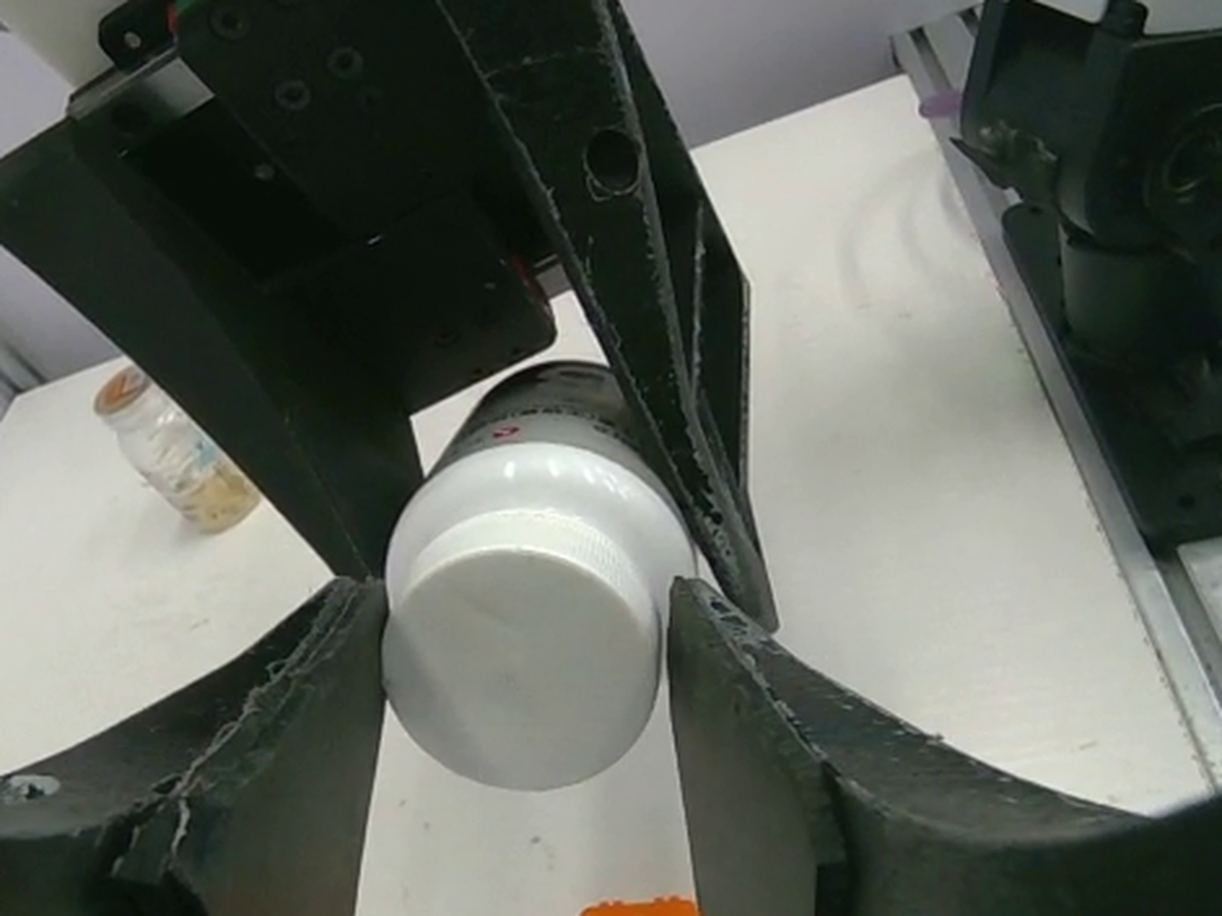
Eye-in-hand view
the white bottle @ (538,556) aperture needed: 4.1 centimetres
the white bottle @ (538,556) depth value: 12.9 centimetres
